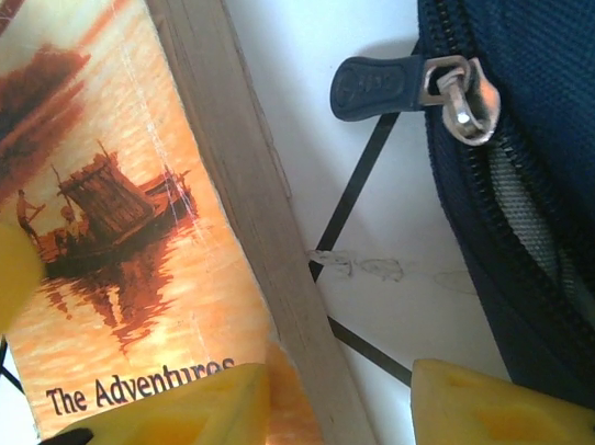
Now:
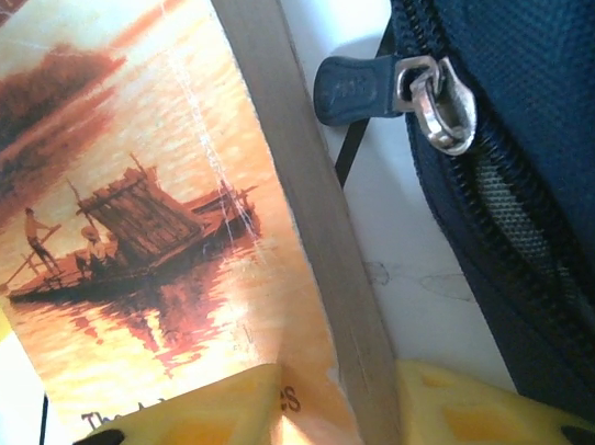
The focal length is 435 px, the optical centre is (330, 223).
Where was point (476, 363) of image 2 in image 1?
[479, 355]
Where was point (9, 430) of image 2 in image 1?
out of view
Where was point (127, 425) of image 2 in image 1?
on the gripper
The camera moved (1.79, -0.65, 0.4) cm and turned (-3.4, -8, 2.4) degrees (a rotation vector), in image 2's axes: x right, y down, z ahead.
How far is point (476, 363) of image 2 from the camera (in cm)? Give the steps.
Same point in image 1: (479, 355)
Lens distortion: small
Corrected for the turn = (479, 355) rotated by (3.4, 8, -2.4) degrees = (553, 326)
Disparity in x = 553 - 476 = 77 px
Pixels from centre = 553 - 330 = 223 px
Depth = (focal length * move right - pixels from centre * move ahead) / disparity = (435 * 1.79 - 223 * 0.4) / 77 = (778.65 - 89.2) / 77 = 689.45 / 77 = 9.0 cm
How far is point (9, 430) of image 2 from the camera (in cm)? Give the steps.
Same point in image 1: out of view, so can't triangulate
Estimated depth ≈ 22.7 cm
